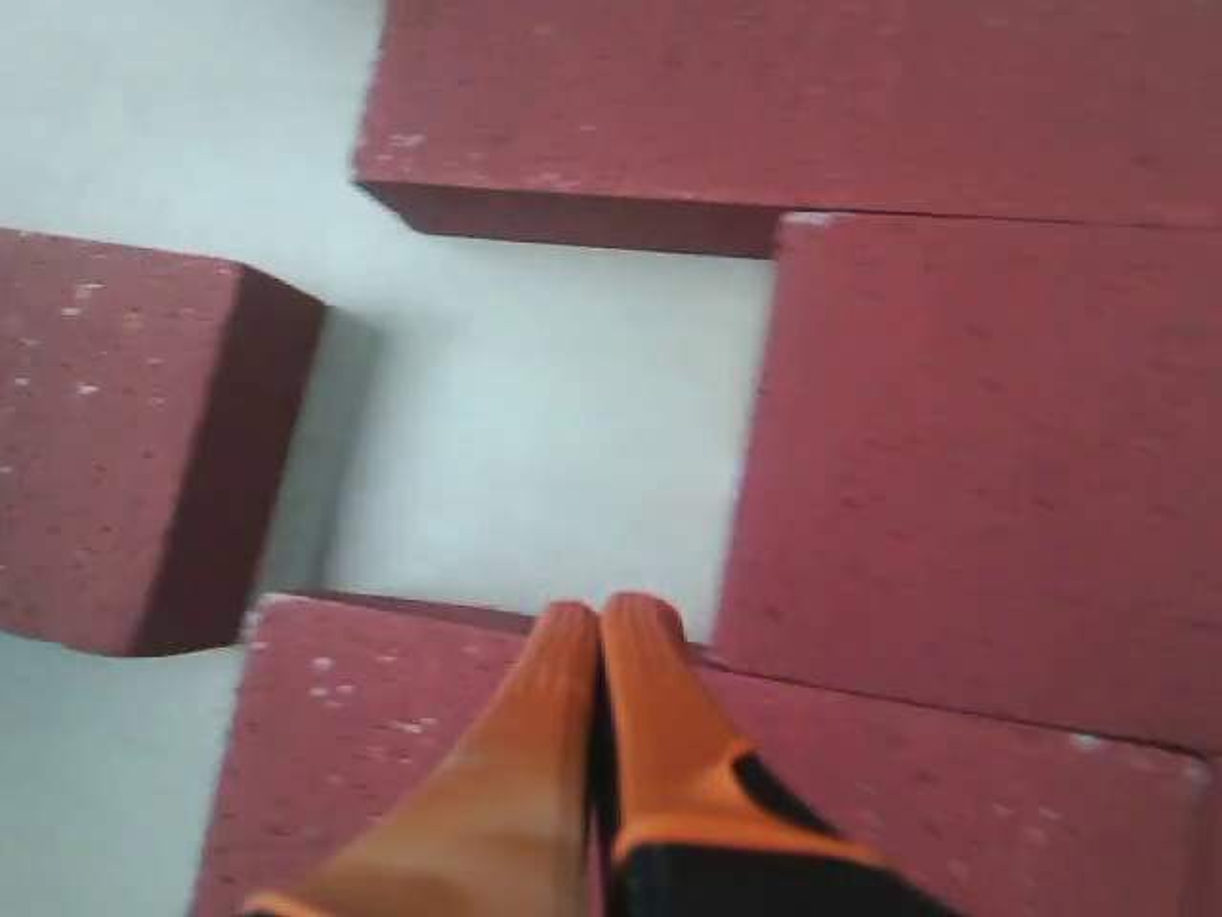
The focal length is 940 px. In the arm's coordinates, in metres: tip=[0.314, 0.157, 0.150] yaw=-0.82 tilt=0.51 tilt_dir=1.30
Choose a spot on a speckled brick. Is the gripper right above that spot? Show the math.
Speckled brick: at (155, 367)
Where the gripper would land: (726, 582)
Error right in the picture ≈ -0.169 m
Error up in the picture ≈ 0.055 m
Picture right, in the arm's axes = (cos(yaw), sin(yaw)) = (cos(-0.82), sin(-0.82)) = (0.682, -0.731)
Picture up, in the arm's axes = (-sin(yaw), cos(yaw)) = (0.731, 0.682)
Move = error right × picture right + error up × picture up = -0.169 × (0.682, -0.731) + 0.055 × (0.731, 0.682) = (-0.075, 0.161) m
New position = tip + move = (0.314, 0.157) + (-0.075, 0.161) = (0.239, 0.318) m
Length of the move = √((-0.075)² + 0.161²) = 0.178 m
Lined up (within 0.02 m)? 0.178 ≥ 0.02, so no
